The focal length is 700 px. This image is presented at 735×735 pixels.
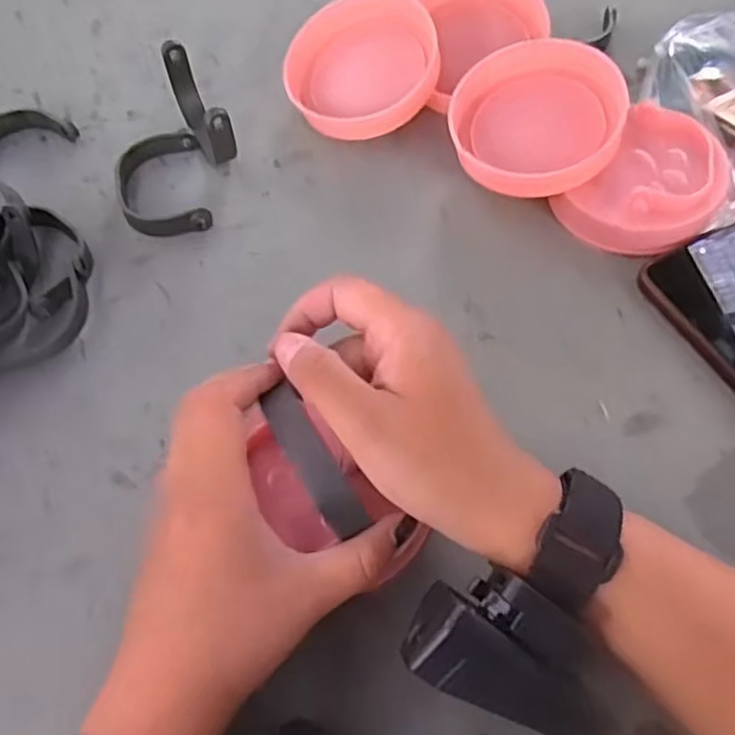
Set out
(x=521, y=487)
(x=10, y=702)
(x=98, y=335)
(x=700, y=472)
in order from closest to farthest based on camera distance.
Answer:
(x=521, y=487) < (x=10, y=702) < (x=700, y=472) < (x=98, y=335)

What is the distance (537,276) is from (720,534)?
158mm

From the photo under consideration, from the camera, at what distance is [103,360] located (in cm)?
36.7

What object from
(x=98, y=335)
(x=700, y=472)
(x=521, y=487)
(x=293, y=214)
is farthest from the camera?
(x=293, y=214)

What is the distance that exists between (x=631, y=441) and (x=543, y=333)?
0.232 ft

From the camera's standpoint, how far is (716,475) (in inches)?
12.86

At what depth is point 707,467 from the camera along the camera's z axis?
32.9 centimetres

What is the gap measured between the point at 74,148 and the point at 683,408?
39.0cm

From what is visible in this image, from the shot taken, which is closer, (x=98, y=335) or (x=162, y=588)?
(x=162, y=588)

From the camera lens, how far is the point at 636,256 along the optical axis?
38.1 cm

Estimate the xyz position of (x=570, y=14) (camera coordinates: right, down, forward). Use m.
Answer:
(0.142, -0.247, 0.490)

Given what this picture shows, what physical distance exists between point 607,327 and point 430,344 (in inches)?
6.02

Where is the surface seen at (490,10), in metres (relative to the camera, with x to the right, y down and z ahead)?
(0.079, -0.231, 0.453)

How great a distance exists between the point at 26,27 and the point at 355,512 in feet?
1.46

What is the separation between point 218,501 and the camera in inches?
10.17

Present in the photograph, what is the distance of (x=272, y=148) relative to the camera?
1.443 feet

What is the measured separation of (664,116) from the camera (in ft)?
1.31

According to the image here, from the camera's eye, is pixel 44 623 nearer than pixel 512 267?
Yes

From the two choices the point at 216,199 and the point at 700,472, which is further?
the point at 216,199

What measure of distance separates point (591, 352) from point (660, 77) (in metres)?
0.21

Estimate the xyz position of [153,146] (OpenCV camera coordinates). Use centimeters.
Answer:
(-13.1, -13.6, 42.9)

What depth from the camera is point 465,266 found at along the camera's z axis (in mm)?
391

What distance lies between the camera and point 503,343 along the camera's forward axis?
1.193 ft
